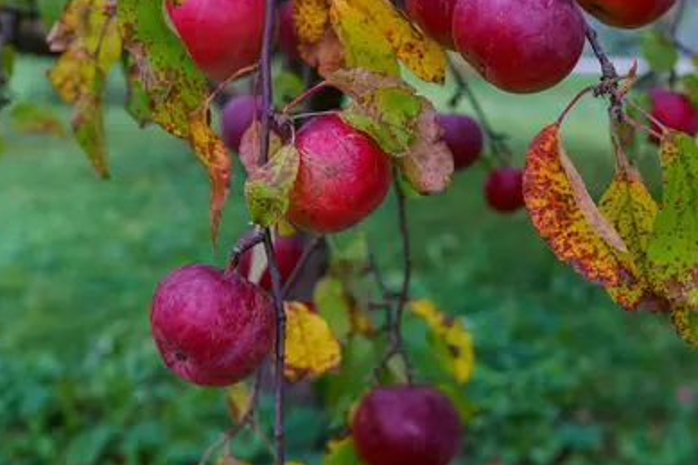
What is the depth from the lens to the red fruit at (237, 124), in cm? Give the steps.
Edge pixels: (252, 95), (225, 145)
Actual span across the line of sight ≈ 6.6 cm
Span in pixels = √((252 − 225)² + (145 − 95)²) = 57 px
Focal length ≈ 980 px
Depth = focal length × actual span / span in pixels = 980 × 6.6 / 57 = 113.5 cm
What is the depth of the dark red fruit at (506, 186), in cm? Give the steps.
Edge pixels: (503, 166), (503, 213)
Actual span across the line of sight ≈ 6.8 cm
Span in pixels = 213 − 166 = 47 px
Depth = focal length × actual span / span in pixels = 980 × 6.8 / 47 = 141.8 cm
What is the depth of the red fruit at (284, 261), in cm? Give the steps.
Edge pixels: (240, 273), (303, 242)
Actual span across the line of sight ≈ 8.2 cm
Span in pixels = √((303 − 240)² + (273 − 242)²) = 70 px
Depth = focal length × actual span / span in pixels = 980 × 8.2 / 70 = 114.8 cm
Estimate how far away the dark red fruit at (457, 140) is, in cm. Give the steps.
Edge pixels: (447, 112), (468, 168)
Actual span across the line of sight ≈ 7.2 cm
Span in pixels = √((468 − 447)² + (168 − 112)²) = 60 px
Depth = focal length × actual span / span in pixels = 980 × 7.2 / 60 = 117.6 cm
